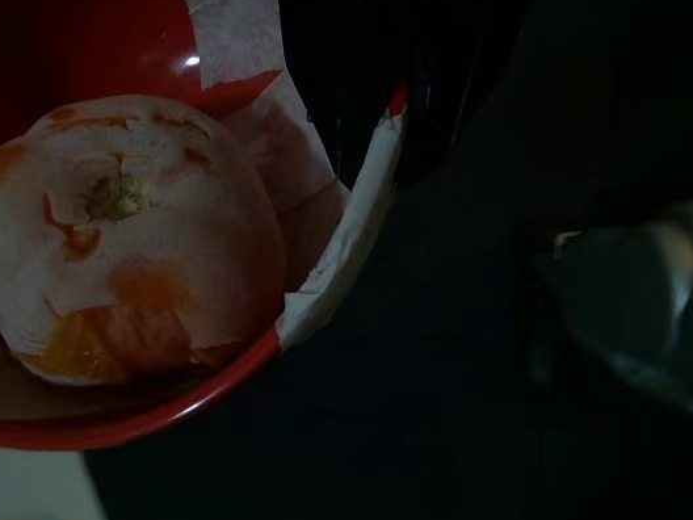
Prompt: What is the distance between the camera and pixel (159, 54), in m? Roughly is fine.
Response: roughly 0.16 m

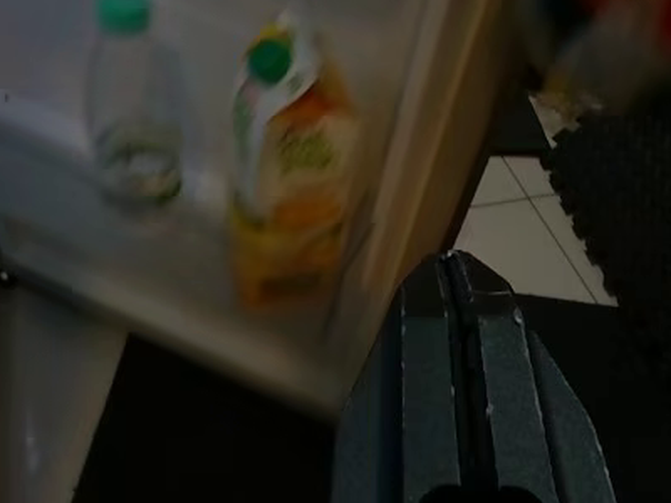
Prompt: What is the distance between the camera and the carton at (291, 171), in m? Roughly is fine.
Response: roughly 0.37 m

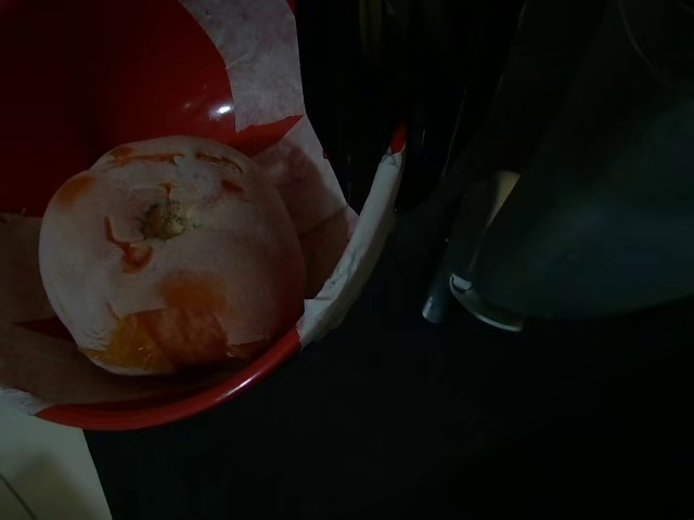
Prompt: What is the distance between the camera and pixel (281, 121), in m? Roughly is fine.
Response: roughly 0.16 m

